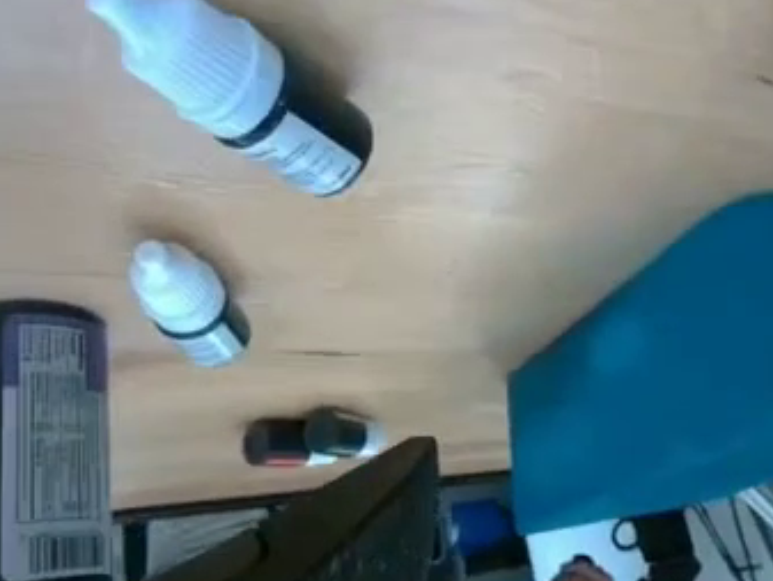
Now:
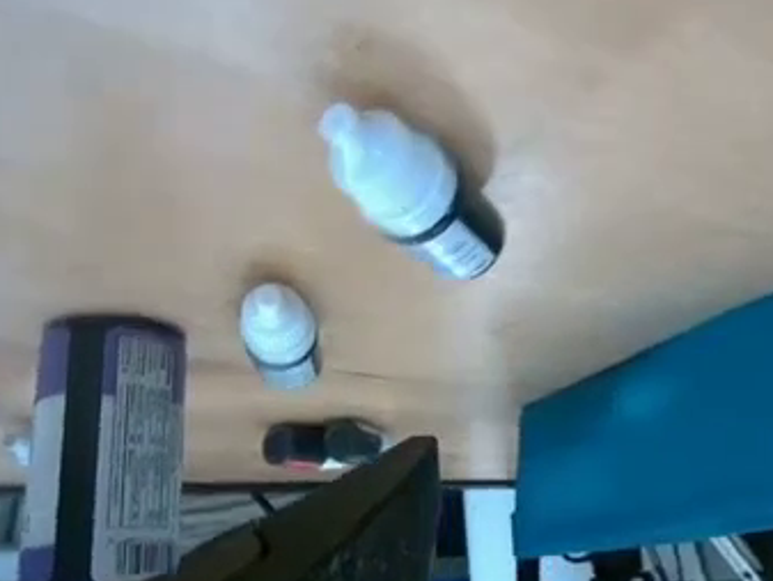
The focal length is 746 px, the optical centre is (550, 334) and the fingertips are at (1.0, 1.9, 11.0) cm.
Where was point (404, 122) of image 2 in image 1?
[207, 1]
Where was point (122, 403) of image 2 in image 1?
[26, 392]
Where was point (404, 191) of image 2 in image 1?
[210, 76]
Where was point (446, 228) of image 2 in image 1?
[278, 124]
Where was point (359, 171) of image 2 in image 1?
[146, 54]
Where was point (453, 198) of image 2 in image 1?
[281, 87]
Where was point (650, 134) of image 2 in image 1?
out of view
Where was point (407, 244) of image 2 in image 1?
[239, 147]
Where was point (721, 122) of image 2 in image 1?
out of view
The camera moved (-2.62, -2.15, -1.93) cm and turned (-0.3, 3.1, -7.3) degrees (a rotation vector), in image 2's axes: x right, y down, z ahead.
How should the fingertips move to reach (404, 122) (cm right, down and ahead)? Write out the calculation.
Same point in image 1: (207, 1)
Lens distortion: small
With the camera's turn undone = (207, 1) rotated by (0.3, -3.1, 7.3) degrees = (203, -57)
Disparity in x = 203 − 404 = -201 px
Pixels from centre = 203 − 550 = -347 px
Depth = (focal length × move right − pixels from centre × move ahead) / disparity = (746 × (-2.62) − (-347) × (-1.93)) / (-201) = (-1954.52 − 669.71) / (-201) = -2624.23 / (-201) = 13.1 cm
Right of the camera = (x − centre x) × depth / focal length = (404 − 550) × 13.1 / 746 = -2.6 cm
Down from the camera = (y − centre y) × depth / focal length = (122 − 334) × 13.1 / 746 = -3.7 cm
Offset = (right, down, depth) − fingertips = (-2.6, -3.7, 13.1) − (1.0, 1.9, 11.0) = (-3.6, -5.6, 2.1) cm
Between the fingers? no
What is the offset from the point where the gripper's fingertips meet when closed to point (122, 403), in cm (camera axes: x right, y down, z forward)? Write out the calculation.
Same point in image 1: (26, 392)
Lens distortion: small
With the camera's turn undone = (26, 392) rotated by (0.3, -3.1, 7.3) degrees = (-40, 318)
Disparity in x = -40 − 122 = -162 px
Pixels from centre = -40 − 550 = -590 px
Depth = (focal length × move right − pixels from centre × move ahead) / disparity = (746 × (-2.62) − (-590) × (-1.93)) / (-162) = (-1954.52 − 1138.7) / (-162) = -3093.22 / (-162) = 19.1 cm
Right of the camera = (x − centre x) × depth / focal length = (122 − 550) × 19.1 / 746 = -11.0 cm
Down from the camera = (y − centre y) × depth / focal length = (403 − 334) × 19.1 / 746 = 1.8 cm
Offset = (right, down, depth) − fingertips = (-11.0, 1.8, 19.1) − (1.0, 1.9, 11.0) = (-12.0, -0.1, 8.1) cm
Between the fingers? no
